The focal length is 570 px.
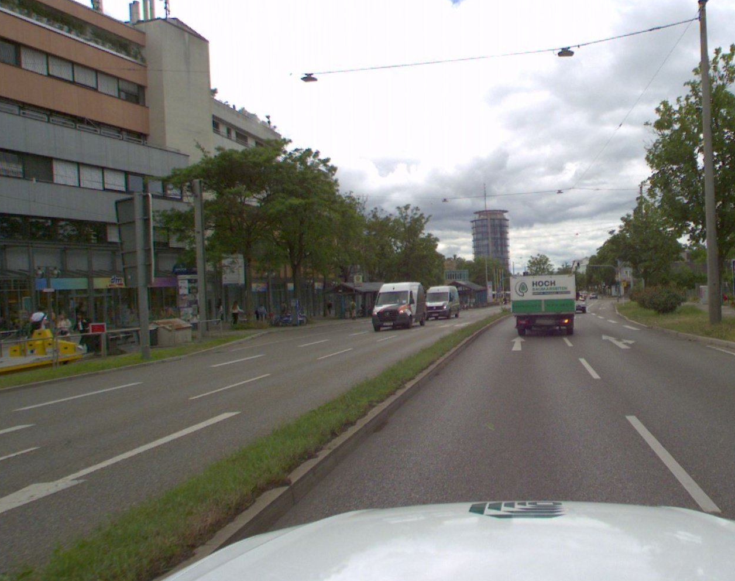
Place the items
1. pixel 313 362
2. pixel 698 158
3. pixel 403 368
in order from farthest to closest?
pixel 698 158, pixel 313 362, pixel 403 368

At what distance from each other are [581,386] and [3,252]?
3929 cm

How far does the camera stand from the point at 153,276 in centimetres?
2098

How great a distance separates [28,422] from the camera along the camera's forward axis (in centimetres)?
983

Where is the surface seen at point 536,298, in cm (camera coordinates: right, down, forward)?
(559, 29, 1785)

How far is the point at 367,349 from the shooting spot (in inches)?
714

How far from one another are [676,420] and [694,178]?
16538 millimetres

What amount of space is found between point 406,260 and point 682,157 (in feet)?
184

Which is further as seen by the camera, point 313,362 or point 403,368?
point 313,362

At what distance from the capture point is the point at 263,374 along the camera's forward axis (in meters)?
13.7

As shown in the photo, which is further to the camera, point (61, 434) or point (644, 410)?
point (61, 434)

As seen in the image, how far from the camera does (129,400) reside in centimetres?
1136

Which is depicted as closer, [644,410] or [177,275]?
[644,410]

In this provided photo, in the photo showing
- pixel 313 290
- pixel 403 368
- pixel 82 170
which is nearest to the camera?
pixel 403 368

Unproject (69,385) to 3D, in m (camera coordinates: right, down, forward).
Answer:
(-6.89, 2.27, 16.12)

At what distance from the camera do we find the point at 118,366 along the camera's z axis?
19233 mm

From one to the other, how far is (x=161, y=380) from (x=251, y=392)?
4714 millimetres

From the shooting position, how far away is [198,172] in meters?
34.9

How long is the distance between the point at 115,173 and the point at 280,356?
32.5 meters

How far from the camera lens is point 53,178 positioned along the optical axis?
4259cm

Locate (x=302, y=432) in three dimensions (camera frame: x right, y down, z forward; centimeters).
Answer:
(-52, 130, 559)

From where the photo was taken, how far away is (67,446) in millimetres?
7594

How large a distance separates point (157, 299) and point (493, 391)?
42.6m
